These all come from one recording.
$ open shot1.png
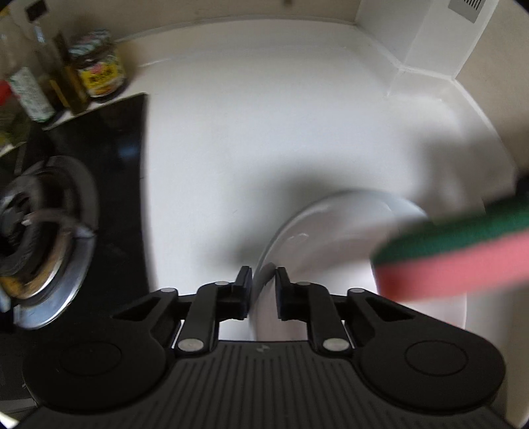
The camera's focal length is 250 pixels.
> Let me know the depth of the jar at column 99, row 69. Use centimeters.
22.5 cm.
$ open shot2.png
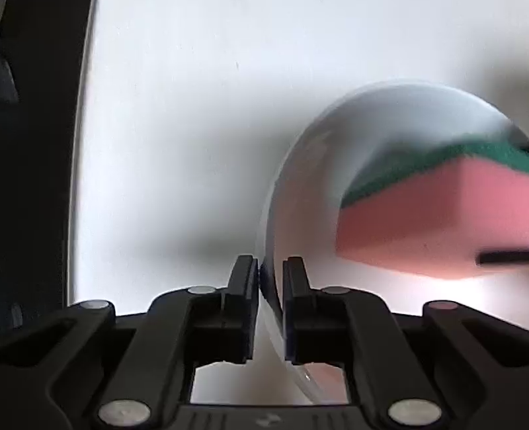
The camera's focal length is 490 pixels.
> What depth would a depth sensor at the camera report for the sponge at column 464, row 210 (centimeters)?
14.5 cm.
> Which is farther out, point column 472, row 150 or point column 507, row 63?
Point column 507, row 63.
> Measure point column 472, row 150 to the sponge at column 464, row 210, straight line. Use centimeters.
1.9 cm.
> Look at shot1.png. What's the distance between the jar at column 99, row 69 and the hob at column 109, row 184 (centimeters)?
16.8 cm.
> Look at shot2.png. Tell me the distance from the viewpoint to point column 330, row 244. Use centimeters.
19.4 cm.
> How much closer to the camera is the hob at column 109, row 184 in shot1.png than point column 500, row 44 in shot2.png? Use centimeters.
11.7 cm.
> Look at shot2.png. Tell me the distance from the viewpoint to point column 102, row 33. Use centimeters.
25.0 cm.
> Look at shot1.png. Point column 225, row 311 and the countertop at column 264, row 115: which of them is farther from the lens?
The countertop at column 264, row 115.
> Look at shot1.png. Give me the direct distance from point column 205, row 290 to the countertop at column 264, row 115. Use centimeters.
23.6 cm.
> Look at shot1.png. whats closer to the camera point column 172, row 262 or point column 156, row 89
Point column 172, row 262.
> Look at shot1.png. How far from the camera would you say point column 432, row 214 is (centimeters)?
24.1 cm.
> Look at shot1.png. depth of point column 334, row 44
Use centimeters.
36.1 cm.
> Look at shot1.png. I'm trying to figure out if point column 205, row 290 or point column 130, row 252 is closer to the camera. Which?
Point column 205, row 290.
